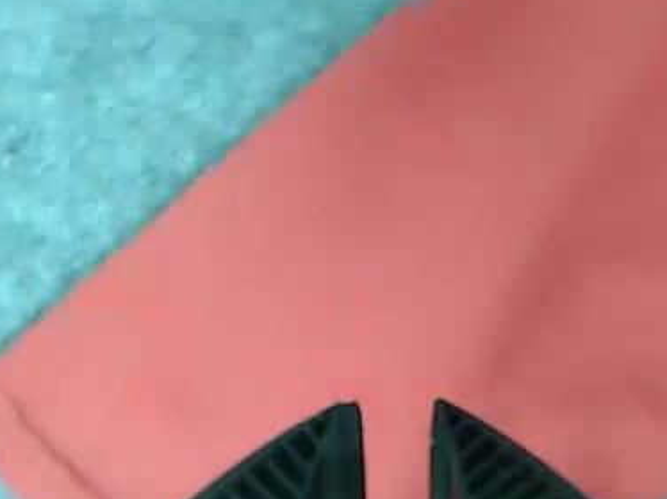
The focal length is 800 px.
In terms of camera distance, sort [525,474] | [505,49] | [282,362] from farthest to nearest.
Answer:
[282,362] → [505,49] → [525,474]

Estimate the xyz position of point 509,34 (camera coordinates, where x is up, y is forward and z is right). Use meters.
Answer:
(0.055, 0.208, 0.045)

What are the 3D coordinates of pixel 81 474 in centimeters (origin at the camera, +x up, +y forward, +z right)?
(-6.7, 24.4, -7.4)

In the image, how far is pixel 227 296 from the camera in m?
0.229

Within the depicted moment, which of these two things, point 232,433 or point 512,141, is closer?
point 512,141

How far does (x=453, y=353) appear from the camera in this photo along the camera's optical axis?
0.731 feet

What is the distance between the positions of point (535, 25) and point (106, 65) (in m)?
0.113

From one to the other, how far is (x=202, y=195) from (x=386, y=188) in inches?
1.99

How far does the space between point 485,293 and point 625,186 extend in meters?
0.047

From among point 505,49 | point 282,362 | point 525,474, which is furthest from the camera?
point 282,362

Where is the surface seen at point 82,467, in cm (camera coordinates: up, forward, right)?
(-6.5, 24.3, -7.4)

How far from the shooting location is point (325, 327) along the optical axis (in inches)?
8.91

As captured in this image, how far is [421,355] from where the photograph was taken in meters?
0.224

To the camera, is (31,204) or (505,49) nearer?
(505,49)

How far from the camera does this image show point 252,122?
0.726ft

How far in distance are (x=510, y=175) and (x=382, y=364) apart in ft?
0.209

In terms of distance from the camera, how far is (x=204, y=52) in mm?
220

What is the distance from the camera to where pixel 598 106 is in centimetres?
20.8

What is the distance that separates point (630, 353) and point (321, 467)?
0.132 metres

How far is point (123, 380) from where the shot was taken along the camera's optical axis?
237 mm

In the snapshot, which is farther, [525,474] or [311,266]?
[311,266]

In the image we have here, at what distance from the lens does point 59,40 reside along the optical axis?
0.224 metres
